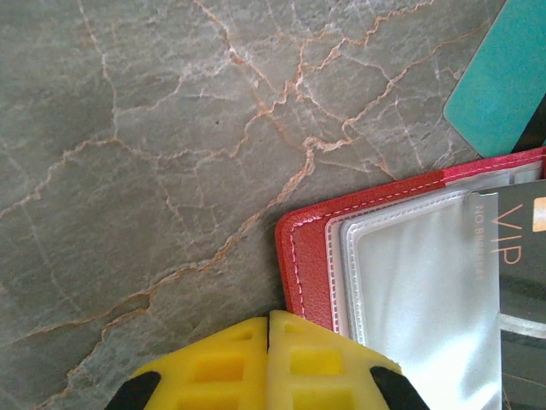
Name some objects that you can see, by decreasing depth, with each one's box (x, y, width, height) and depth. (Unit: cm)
teal card: [444, 0, 102, 157], 10.8 cm
black VIP card: [482, 180, 64, 144], 10.5 cm
red leather card holder: [276, 148, 270, 182], 8.4 cm

